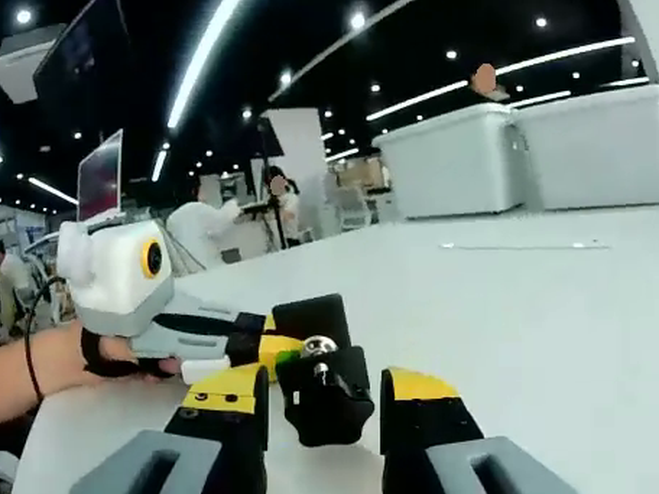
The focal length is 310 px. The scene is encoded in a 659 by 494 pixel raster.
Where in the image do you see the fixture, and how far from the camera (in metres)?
(311, 315), 0.204 metres

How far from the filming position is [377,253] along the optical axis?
1.848ft

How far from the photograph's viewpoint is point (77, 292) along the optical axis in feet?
0.45

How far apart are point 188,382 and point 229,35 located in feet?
11.52

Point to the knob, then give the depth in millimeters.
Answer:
[325, 405], 101 millimeters

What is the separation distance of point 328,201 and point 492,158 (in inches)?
115.16

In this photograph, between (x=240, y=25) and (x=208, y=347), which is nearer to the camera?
(x=208, y=347)

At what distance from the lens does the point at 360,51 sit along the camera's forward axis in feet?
11.38

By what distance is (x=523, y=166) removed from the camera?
27.57 inches

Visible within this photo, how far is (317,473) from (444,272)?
31.2 centimetres

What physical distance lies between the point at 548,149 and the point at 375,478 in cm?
69.9

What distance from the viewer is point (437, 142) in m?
0.74

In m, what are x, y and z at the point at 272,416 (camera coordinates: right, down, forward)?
(-0.034, 0.104, 0.163)

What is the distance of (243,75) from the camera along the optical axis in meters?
3.44

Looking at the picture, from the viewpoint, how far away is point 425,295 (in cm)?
31.4

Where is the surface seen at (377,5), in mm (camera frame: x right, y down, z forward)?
(530, -2568, 2476)

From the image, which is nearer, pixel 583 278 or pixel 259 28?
pixel 583 278

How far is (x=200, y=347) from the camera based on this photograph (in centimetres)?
17.2

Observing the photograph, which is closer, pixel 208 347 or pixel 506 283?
pixel 208 347
